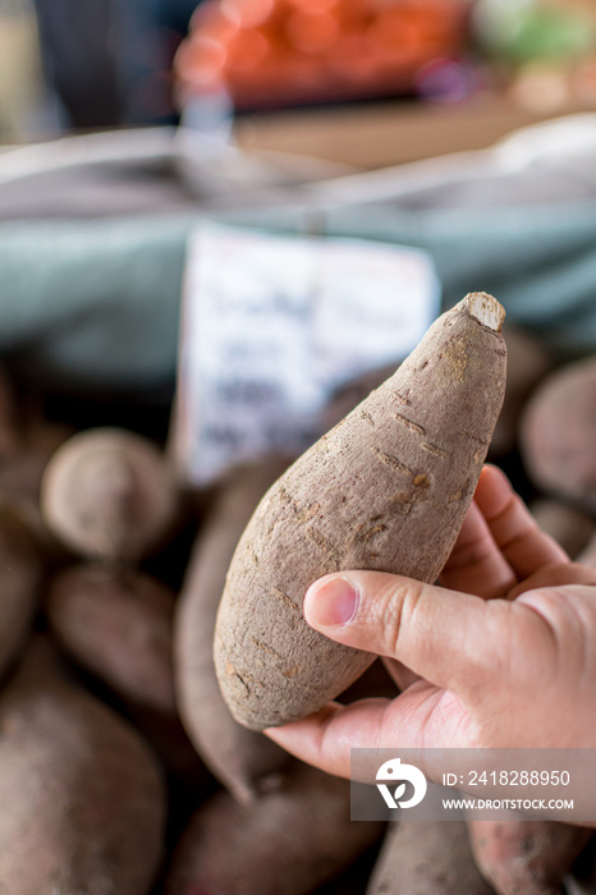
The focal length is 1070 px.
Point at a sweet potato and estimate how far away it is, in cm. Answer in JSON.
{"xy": [361, 515], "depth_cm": 31.5}
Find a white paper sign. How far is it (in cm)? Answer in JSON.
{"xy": [284, 335], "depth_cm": 52.8}
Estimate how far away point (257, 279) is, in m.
0.524
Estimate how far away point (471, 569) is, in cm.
38.8
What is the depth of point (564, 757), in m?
0.310
